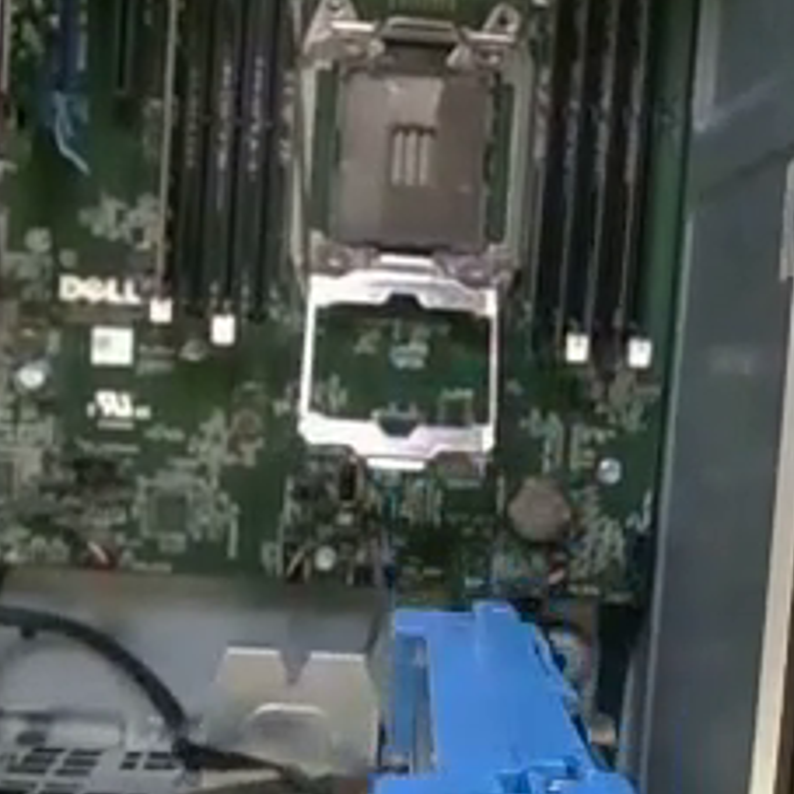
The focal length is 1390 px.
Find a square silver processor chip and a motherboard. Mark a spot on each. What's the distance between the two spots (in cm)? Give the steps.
Square silver processor chip: at (414, 124), depth ~ 45.9 cm
Motherboard: at (211, 54), depth ~ 45.3 cm
Gap across the image ~ 7.0 cm
Depth gap = 45.9 - 45.3 = 0.6 cm
Total distance = sqrt(gap across the image**2 + depth gap**2) = sqrt(7.0**2 + 0.6**2) = 7.0 cm
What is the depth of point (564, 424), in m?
0.473
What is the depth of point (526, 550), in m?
0.478
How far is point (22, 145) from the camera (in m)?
0.454
